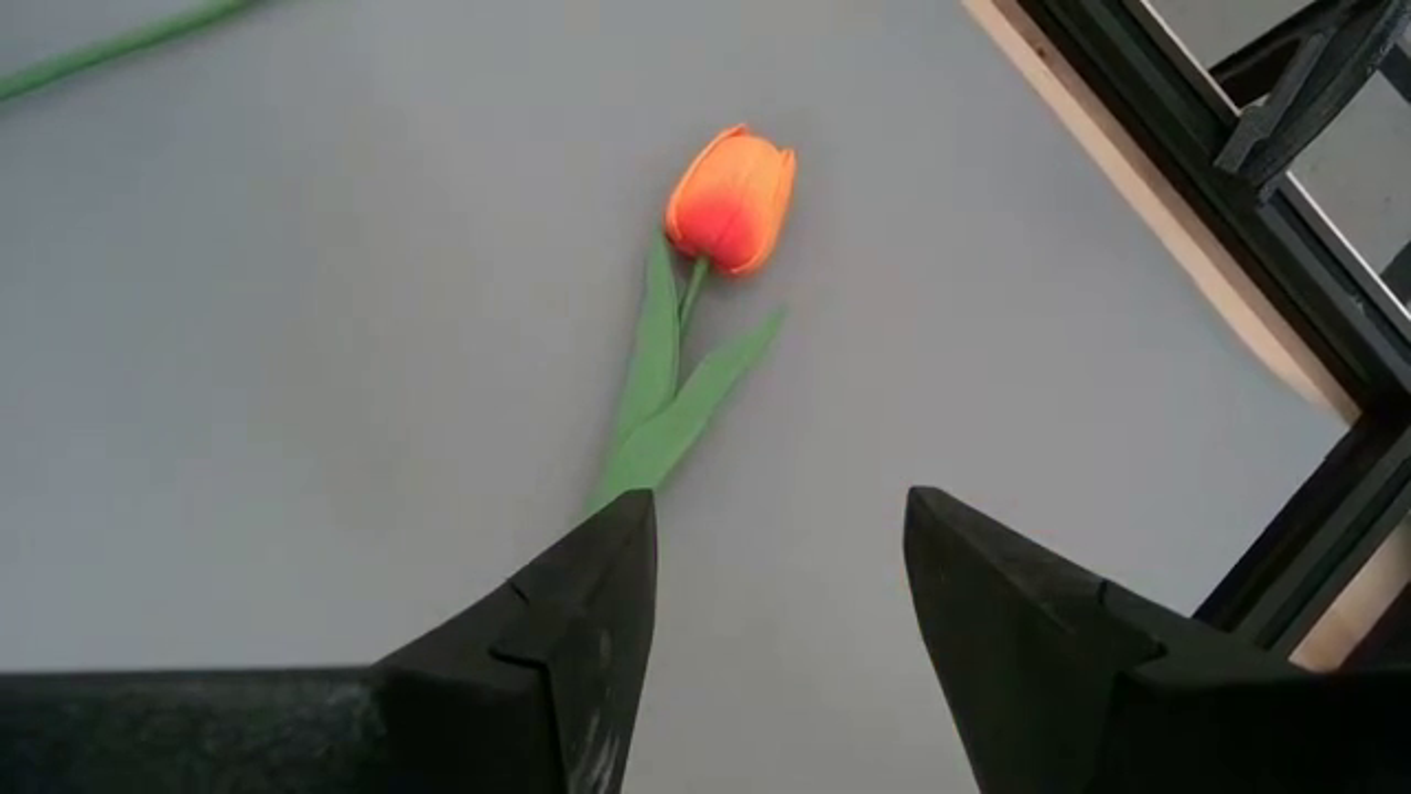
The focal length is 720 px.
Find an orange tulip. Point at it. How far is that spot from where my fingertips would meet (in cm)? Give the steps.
Where the fingertips would meet: at (784, 521), depth ≈ 10.9 cm
Orange tulip: at (728, 195), depth ≈ 21.2 cm
Forward = object depth − fingertip depth = 21.2 − 10.9 = 10.3 cm
Right of the fingertips ≈ -0.6 cm
Down from the fingertips ≈ -7.9 cm
Total distance = √(forward² + right² + down²) = √(10.3² + (-0.6)² + (-7.9)²) = 13.0 cm
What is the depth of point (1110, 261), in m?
0.251
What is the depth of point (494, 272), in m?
0.220
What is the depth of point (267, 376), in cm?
20.8
